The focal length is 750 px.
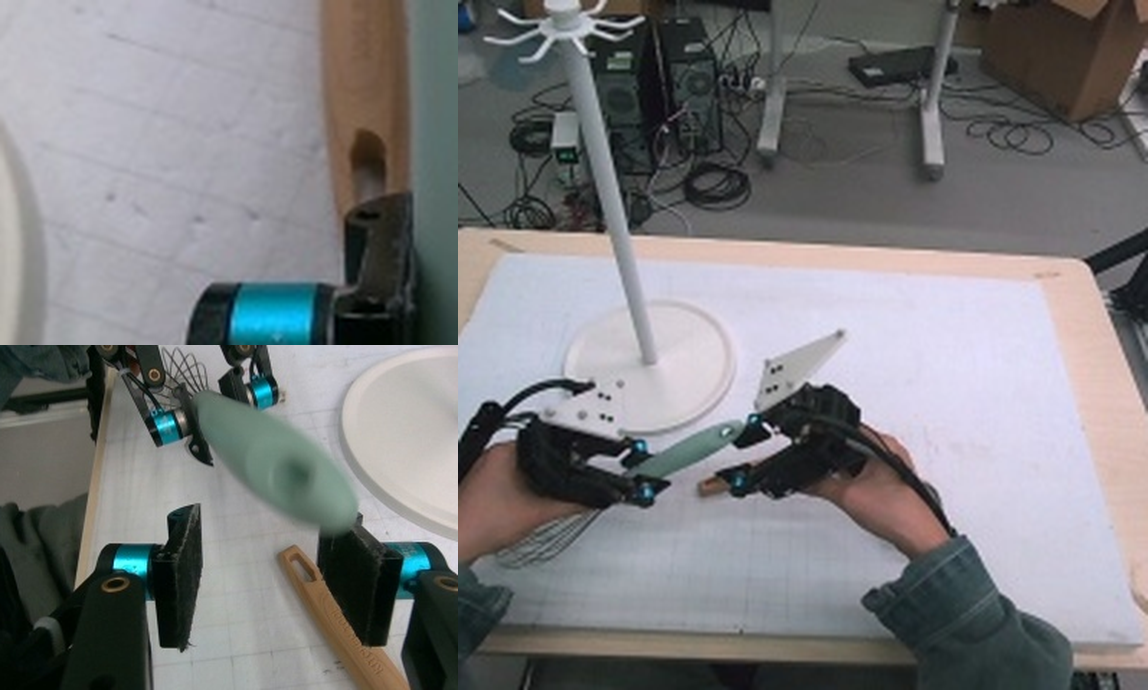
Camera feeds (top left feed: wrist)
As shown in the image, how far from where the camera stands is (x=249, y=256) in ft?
0.638

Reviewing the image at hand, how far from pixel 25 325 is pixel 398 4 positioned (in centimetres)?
12.7

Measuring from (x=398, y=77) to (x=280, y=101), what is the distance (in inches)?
1.39

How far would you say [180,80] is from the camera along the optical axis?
22.5cm

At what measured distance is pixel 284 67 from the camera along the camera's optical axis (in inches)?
8.67

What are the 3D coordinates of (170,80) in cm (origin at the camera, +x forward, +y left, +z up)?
(22.6, 1.5, 2.6)

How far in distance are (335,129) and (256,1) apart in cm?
6.0

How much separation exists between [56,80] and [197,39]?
0.041 meters

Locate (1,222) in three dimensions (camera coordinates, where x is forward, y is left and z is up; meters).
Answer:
(0.202, 0.054, -0.013)

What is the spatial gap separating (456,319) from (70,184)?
0.151m

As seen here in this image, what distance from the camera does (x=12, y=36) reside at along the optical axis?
24.4 cm

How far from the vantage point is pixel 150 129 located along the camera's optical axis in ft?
0.719

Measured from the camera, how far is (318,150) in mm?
205

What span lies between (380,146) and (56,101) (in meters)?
0.095

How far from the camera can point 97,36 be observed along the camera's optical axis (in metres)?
0.238

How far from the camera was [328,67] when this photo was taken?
20.1 cm

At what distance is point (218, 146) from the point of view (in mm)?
212

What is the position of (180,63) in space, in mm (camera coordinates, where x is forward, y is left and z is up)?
(228, 12, 31)
